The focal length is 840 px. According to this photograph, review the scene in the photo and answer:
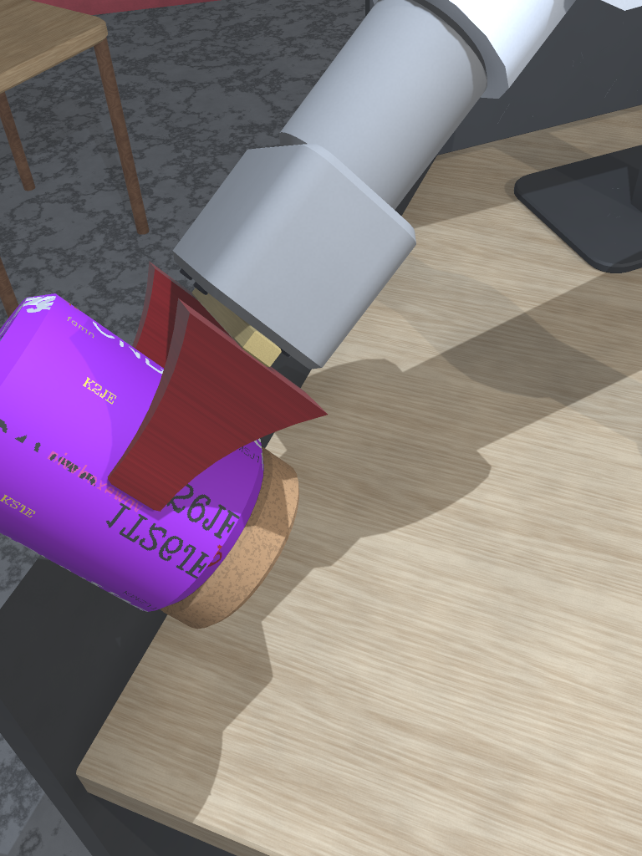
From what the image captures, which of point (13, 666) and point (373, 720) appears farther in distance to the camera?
point (373, 720)

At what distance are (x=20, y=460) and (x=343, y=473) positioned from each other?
37.7 centimetres

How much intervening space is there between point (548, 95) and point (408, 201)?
0.601 ft

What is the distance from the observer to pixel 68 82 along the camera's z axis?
249.3cm

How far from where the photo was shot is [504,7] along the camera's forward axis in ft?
0.765

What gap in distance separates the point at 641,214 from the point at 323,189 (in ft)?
2.135

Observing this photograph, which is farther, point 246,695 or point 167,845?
point 167,845

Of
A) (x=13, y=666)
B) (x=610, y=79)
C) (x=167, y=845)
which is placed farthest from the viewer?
(x=610, y=79)

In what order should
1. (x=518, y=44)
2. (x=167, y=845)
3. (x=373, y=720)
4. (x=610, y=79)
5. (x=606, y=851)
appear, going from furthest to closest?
(x=610, y=79) > (x=167, y=845) > (x=373, y=720) > (x=606, y=851) > (x=518, y=44)

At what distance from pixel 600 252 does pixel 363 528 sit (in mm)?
363

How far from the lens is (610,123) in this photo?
921mm

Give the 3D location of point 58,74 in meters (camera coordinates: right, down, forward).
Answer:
(-0.793, -1.069, 2.533)

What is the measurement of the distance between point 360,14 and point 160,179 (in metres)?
1.139

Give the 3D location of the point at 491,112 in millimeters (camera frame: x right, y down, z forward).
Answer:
(136, -251, 664)

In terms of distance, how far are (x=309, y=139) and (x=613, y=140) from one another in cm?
76.1

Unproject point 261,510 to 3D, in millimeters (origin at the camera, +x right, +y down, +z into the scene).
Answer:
(-18, 25, 259)

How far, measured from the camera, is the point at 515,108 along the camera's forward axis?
2.199 feet

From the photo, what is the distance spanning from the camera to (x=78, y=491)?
23.2cm

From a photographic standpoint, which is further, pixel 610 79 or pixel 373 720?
pixel 610 79

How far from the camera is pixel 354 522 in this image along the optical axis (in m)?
0.558

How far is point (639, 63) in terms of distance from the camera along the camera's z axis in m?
0.686

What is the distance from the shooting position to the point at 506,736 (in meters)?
0.454

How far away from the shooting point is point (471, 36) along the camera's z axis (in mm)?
240
